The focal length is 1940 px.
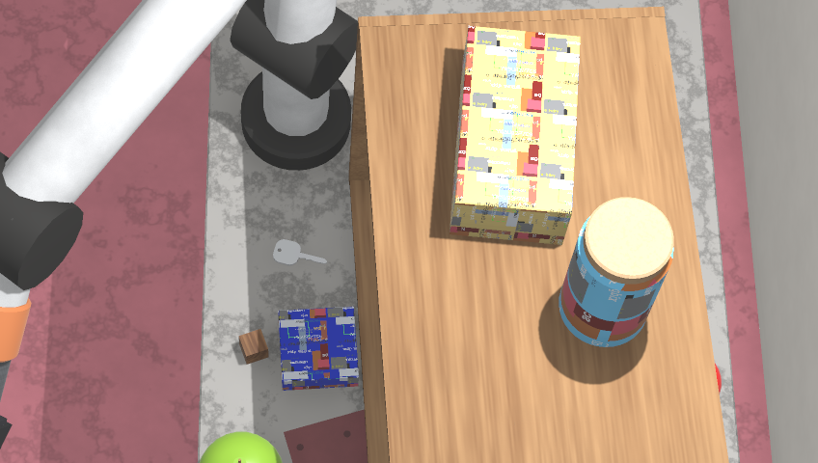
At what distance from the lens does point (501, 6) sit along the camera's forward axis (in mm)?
2130

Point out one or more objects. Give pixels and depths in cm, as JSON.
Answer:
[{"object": "key", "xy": [292, 254], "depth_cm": 199.0}, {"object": "box", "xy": [516, 136], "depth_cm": 162.4}]

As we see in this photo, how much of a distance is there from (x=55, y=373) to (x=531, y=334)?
3.658ft

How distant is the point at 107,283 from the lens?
263.1 centimetres

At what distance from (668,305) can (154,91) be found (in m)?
0.475

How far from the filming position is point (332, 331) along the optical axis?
1.931 metres

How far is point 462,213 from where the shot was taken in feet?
5.296

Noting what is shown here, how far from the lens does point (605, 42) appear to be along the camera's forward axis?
1.741 metres

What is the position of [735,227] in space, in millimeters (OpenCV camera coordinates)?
(457, -6, 2718)

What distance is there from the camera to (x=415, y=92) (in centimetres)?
171.0

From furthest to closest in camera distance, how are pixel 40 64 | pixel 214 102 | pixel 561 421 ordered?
pixel 40 64 → pixel 214 102 → pixel 561 421

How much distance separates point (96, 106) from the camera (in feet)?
5.444

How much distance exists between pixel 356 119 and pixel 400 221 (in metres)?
0.262

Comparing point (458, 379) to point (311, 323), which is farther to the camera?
point (311, 323)

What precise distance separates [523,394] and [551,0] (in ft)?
2.186

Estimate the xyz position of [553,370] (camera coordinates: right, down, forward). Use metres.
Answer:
(0.119, 0.115, 1.609)

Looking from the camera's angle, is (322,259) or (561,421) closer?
(561,421)

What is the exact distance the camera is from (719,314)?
1.992 meters
